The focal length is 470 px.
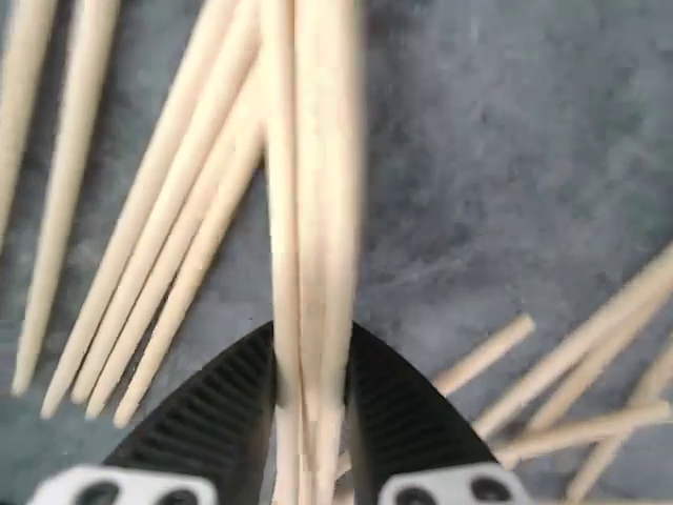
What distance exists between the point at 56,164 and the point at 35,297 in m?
0.04

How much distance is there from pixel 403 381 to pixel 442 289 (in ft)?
0.11

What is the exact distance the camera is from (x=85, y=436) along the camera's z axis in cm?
17.4

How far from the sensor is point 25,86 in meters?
0.09

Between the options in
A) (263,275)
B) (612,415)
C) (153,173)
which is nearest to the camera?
(153,173)

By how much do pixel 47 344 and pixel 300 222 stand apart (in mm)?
97

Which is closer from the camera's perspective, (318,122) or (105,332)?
(318,122)

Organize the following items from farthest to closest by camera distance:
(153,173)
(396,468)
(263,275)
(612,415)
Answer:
(612,415) > (263,275) > (153,173) > (396,468)

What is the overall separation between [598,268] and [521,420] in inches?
2.63

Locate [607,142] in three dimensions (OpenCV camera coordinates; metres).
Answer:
(0.055, -0.024, 0.101)

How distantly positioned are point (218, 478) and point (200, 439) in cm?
1.0

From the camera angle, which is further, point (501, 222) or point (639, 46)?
point (501, 222)

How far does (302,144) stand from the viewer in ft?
0.30

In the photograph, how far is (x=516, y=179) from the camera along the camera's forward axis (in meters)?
0.11

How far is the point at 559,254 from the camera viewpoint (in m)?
0.12

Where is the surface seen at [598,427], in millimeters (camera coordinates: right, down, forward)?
(85, 59, 161)

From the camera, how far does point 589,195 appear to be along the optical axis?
0.11 meters

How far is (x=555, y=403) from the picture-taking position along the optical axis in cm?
15.1

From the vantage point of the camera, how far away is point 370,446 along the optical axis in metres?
0.09

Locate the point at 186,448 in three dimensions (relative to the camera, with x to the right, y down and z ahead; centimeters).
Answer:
(-2.8, 3.4, 8.4)

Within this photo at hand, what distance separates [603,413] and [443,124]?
12.0 cm

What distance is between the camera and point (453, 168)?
0.347ft

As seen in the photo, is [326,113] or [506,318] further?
[506,318]
